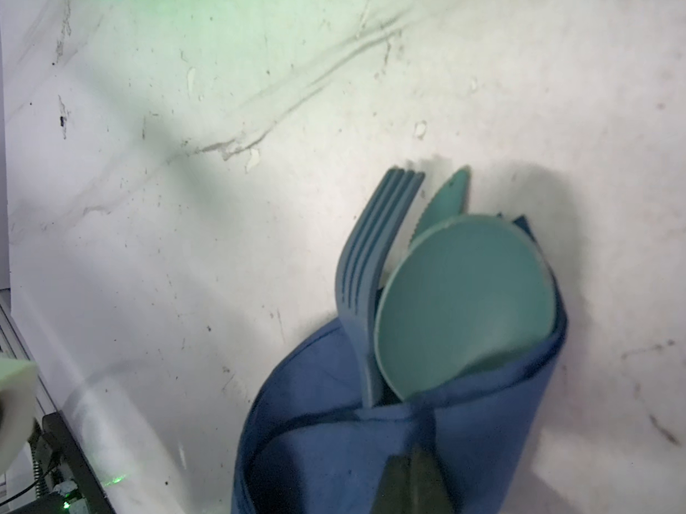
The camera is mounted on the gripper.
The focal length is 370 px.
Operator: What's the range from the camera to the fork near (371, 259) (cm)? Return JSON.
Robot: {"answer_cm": 10.5}
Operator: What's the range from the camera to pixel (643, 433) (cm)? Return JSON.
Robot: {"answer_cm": 6.9}
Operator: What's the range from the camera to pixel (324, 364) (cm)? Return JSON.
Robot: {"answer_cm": 12.6}
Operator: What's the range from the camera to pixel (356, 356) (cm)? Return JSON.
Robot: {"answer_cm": 11.1}
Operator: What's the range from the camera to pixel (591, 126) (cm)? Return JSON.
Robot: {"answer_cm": 7.1}
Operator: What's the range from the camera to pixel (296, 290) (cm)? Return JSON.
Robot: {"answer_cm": 14.1}
